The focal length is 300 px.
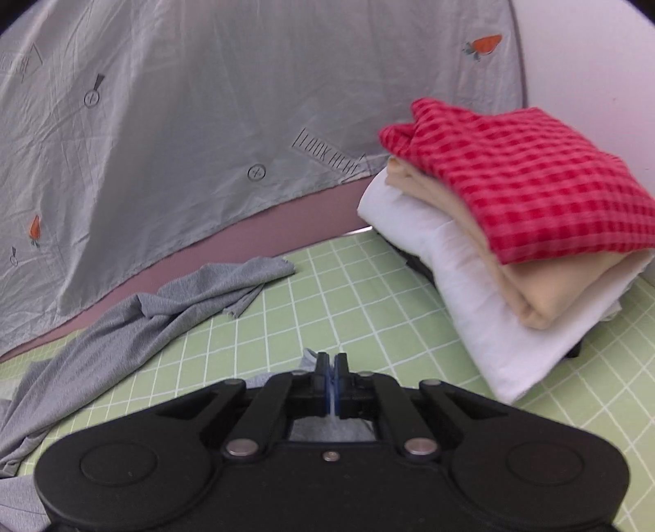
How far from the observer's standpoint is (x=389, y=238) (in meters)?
0.335

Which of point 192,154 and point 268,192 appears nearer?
point 192,154

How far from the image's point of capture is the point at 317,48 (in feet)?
1.096

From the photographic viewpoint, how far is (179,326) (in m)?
0.367

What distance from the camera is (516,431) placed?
5.4 cm

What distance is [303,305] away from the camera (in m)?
0.368

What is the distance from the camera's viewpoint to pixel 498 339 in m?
0.189

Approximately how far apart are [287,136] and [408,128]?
21.1cm

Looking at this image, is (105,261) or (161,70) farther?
(105,261)

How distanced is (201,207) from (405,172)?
31.6 centimetres

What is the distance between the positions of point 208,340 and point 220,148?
275mm

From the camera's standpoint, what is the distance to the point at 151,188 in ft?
1.303

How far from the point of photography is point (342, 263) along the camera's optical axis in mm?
424

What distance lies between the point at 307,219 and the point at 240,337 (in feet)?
0.736

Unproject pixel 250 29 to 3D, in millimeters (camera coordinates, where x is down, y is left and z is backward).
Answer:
(-343, 113, -293)

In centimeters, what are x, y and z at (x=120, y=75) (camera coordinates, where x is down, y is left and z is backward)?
(-28.3, 29.0, -26.1)

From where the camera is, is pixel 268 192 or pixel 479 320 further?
pixel 268 192
